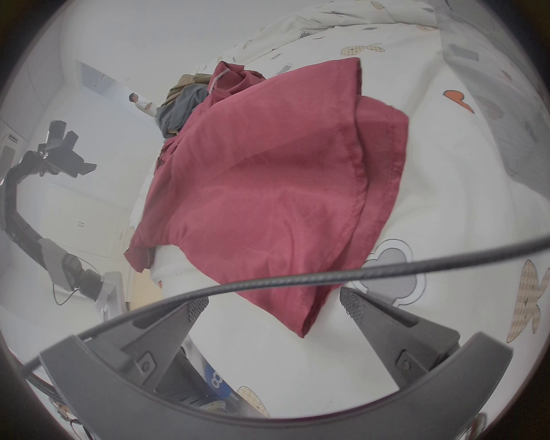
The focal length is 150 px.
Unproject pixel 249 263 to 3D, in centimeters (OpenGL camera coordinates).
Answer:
(-2.1, -3.4, -11.8)

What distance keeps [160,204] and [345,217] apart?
13.52 inches

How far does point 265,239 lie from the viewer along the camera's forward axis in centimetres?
11.5

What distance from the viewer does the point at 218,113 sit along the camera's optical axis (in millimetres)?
111

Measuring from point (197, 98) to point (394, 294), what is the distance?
2.584 ft

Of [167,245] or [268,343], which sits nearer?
[268,343]

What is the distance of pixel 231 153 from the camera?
13.0 cm

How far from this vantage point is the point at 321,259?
8.9 centimetres

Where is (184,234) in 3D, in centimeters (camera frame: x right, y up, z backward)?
(-13.7, -2.0, -20.3)

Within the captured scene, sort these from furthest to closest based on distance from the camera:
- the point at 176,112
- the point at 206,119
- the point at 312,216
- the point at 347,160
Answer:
1. the point at 176,112
2. the point at 206,119
3. the point at 312,216
4. the point at 347,160

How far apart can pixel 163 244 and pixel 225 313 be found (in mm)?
233

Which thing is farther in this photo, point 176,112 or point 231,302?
point 176,112

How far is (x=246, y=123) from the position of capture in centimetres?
10.2

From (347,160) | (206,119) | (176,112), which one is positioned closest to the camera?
(347,160)

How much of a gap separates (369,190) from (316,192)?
0.035m

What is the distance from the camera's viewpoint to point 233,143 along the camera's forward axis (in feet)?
0.396

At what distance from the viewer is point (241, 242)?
128 mm

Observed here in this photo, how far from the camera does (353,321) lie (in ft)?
0.257

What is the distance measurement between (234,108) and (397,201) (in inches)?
5.55

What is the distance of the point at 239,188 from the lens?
147 mm

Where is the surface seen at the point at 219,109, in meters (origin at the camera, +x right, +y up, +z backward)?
(-0.049, 0.099, -0.109)

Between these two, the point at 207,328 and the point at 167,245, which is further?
the point at 167,245

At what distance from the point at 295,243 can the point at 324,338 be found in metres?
0.070
